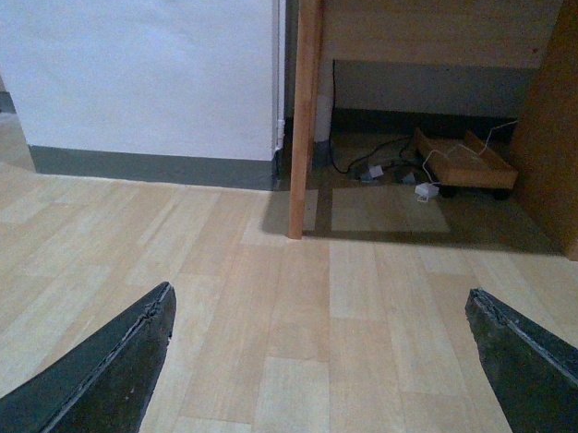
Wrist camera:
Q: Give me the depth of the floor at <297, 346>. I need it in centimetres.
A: 72.6 centimetres
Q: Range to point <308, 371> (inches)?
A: 26.8 inches
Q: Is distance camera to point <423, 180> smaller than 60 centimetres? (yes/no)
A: no
